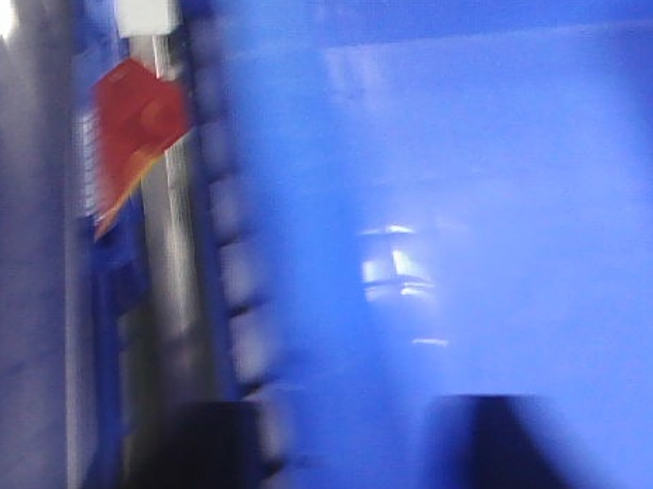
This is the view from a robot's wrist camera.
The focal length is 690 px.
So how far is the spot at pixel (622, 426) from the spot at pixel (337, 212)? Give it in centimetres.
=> 16.6 cm
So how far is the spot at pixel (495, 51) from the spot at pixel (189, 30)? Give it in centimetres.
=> 18.0 cm
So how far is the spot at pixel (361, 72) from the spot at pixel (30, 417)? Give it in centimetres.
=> 21.1 cm
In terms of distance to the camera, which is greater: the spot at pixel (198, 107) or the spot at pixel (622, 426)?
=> The spot at pixel (198, 107)
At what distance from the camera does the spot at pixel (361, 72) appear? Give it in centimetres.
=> 33.3 cm
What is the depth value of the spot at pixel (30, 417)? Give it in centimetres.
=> 28.8 cm
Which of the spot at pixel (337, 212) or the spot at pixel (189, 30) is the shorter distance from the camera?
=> The spot at pixel (337, 212)
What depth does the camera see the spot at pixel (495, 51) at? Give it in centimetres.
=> 33.6 cm
